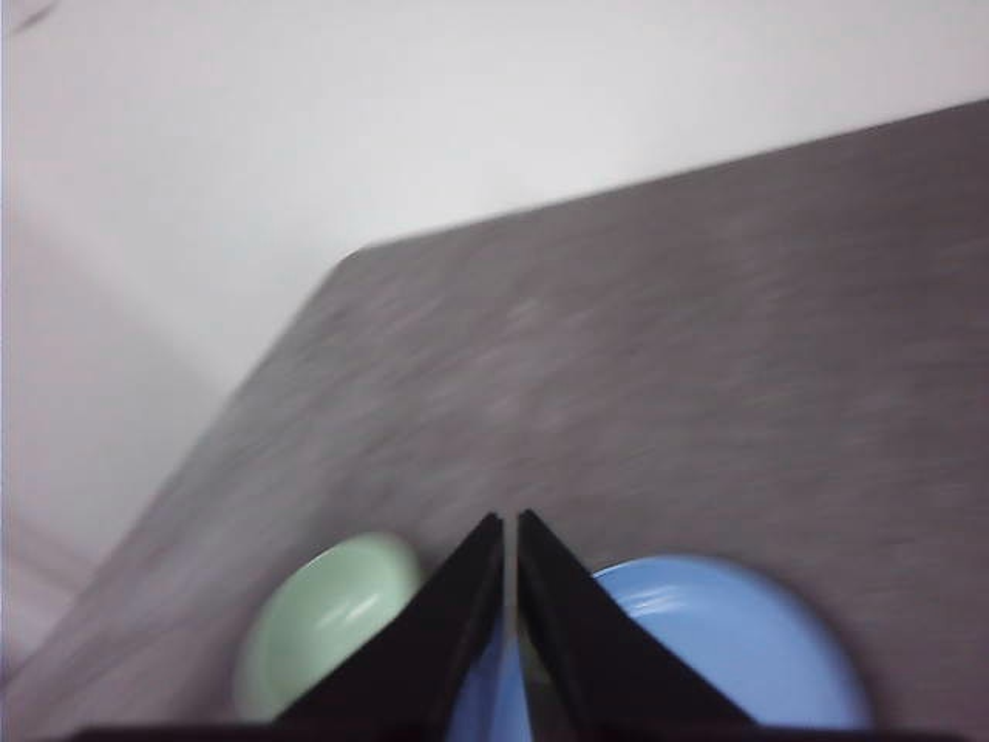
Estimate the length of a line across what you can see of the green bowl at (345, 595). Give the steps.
Actual size ≈ 16.9 cm
Opposite edges: (234, 687), (404, 546)
Apparent size = √((404 - 234)² + (687 - 546)²) = 221 px
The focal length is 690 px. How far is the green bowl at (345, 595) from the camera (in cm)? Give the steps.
Depth = focal length · actual size / apparent size = 690 · 16.9 / 221 = 52.8 cm
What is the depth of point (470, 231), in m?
0.93
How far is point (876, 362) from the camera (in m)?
0.47
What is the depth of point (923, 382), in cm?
44.7
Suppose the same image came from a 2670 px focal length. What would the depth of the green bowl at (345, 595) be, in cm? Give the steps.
Depth = focal length · actual size / apparent size = 2670 · 16.9 / 221 = 204.2 cm
